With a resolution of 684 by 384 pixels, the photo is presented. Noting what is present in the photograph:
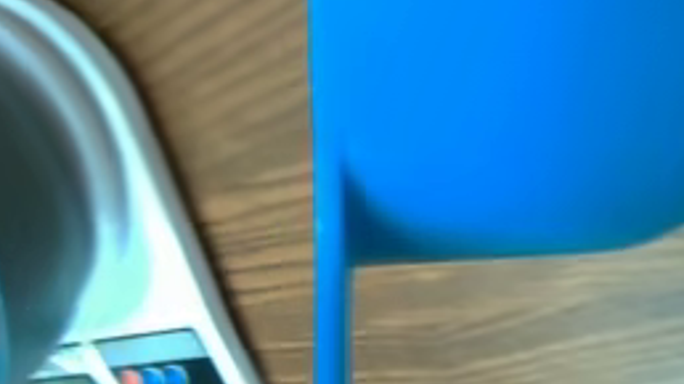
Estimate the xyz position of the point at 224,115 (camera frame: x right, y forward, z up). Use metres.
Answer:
(-0.046, 0.341, 0.029)

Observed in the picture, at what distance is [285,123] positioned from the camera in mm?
328

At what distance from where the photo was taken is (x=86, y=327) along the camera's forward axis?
0.389 metres

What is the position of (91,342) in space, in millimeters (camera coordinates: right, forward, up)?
(-115, 392, -70)

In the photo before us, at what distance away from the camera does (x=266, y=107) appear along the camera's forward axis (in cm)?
33.0

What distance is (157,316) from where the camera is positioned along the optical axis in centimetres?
36.4

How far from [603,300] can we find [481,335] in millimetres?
49

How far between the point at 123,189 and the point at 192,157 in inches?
1.22

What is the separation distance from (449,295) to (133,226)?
0.130 metres

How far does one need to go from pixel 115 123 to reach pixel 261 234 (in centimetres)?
7.1

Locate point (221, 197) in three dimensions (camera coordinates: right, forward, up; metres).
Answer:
(-0.049, 0.355, -0.003)

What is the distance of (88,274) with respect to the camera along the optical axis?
340mm

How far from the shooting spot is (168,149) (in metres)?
0.360

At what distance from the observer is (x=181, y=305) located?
13.99 inches

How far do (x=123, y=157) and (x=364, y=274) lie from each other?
0.105 metres

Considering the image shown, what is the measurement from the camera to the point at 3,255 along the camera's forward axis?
281 millimetres

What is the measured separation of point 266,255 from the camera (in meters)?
0.353
